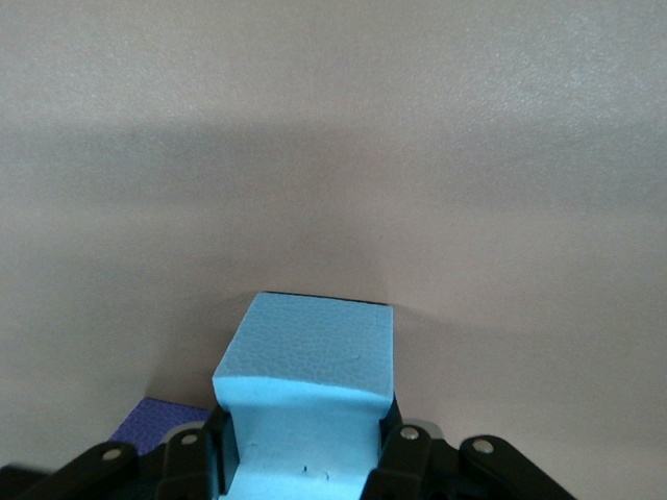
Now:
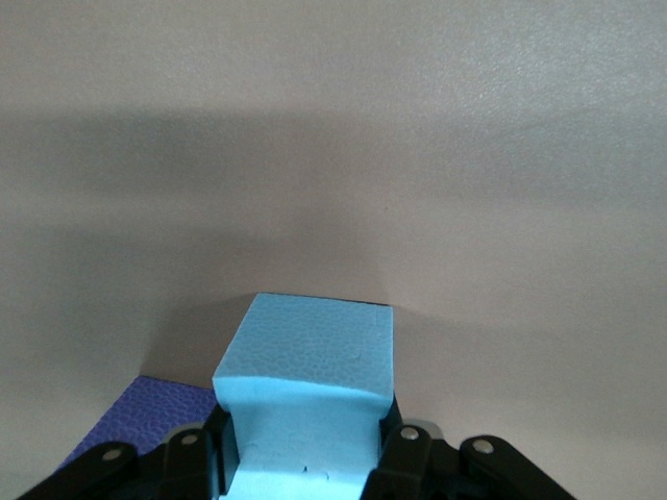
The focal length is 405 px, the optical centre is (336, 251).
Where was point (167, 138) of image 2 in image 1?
[171, 149]
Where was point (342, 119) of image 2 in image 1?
[347, 128]
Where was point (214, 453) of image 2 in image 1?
on the gripper
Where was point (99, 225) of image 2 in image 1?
[103, 237]
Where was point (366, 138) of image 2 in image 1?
[371, 146]
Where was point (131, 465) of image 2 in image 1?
on the gripper
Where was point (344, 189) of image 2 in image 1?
[349, 197]
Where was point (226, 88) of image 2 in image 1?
[231, 98]
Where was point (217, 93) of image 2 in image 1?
[221, 103]
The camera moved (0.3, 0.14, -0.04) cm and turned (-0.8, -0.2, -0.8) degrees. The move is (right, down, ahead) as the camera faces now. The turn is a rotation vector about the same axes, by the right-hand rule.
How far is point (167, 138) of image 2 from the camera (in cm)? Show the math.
Same point in image 1: (171, 149)
Lens distortion: small
Without the rotation = (171, 149) rotated by (0.8, 0.2, 0.8) degrees = (174, 141)
Disparity in x = 174 - 167 = 7 px, too small to triangulate
Estimated depth ≈ 15.9 cm
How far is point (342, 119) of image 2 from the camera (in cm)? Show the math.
Same point in image 1: (347, 128)
Lens distortion: small
Without the rotation = (347, 128) rotated by (0.8, 0.2, 0.8) degrees = (350, 122)
Disparity in x = 350 - 342 = 8 px, too small to triangulate
Estimated depth ≈ 15.2 cm
